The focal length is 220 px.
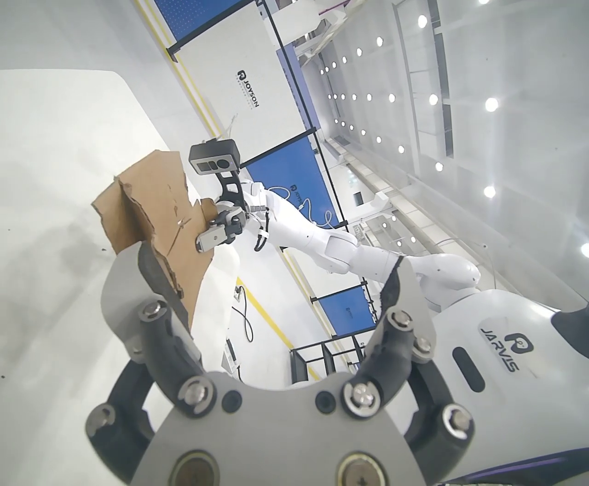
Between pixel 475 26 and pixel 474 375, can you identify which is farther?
pixel 475 26

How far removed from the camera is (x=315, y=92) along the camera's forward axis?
6.364 m

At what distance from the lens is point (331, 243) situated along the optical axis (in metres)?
0.553

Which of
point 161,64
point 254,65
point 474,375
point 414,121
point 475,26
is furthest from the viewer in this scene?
point 414,121

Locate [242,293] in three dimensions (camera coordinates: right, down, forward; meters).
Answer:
(-0.346, 0.410, 1.953)

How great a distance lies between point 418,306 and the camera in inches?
3.51

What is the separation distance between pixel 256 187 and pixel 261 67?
8.471 feet

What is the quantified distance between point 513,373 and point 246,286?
1.942 m

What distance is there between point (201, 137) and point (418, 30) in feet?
14.710

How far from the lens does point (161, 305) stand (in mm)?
76

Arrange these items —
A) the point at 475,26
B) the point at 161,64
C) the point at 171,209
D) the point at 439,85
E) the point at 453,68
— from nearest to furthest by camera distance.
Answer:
1. the point at 171,209
2. the point at 161,64
3. the point at 475,26
4. the point at 453,68
5. the point at 439,85

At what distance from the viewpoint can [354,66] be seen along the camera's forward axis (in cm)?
566.1

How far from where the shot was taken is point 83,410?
21.7 cm

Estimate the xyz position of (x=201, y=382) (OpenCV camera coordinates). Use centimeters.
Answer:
(-2.2, 3.8, 6.0)

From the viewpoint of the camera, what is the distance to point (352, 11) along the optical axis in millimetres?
4276

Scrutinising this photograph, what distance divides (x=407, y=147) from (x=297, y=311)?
16.161 feet

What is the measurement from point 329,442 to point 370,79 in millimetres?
7181

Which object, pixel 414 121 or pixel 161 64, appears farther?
pixel 414 121

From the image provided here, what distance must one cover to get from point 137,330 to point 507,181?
5.136 m

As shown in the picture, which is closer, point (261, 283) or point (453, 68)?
point (261, 283)

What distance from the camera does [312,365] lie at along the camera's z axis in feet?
9.493

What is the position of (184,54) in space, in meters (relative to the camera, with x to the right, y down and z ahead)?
(-1.045, -2.068, 2.243)

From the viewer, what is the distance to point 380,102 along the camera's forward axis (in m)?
5.461
